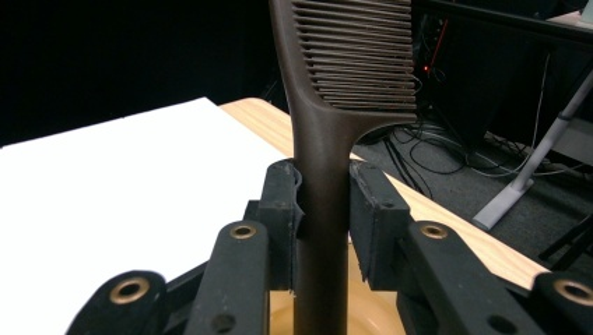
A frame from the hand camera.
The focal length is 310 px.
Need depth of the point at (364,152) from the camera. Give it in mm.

1579 mm.

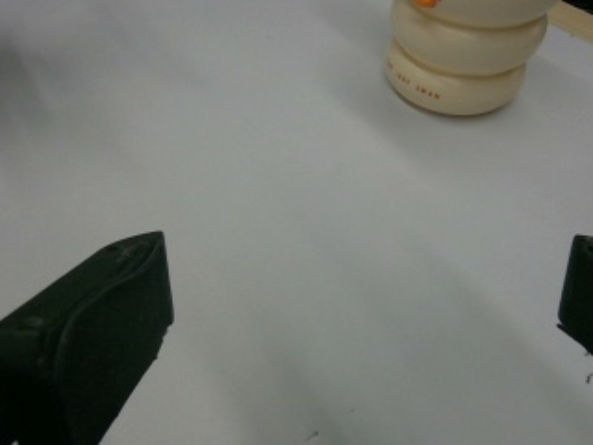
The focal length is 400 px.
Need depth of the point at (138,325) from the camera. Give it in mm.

72 mm.

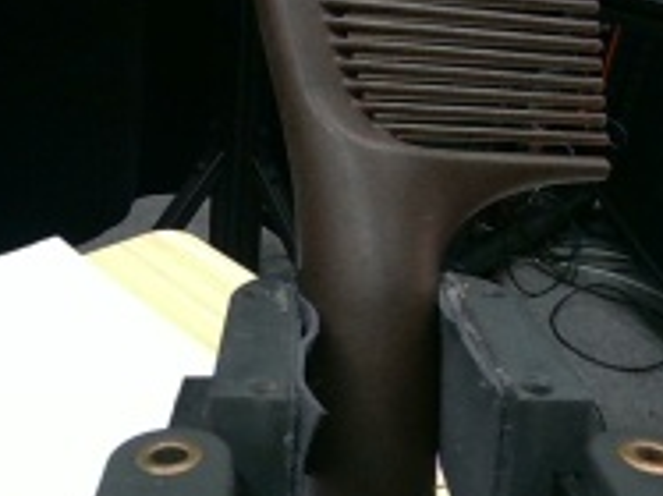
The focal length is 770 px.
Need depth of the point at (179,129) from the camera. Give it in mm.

1296 mm.

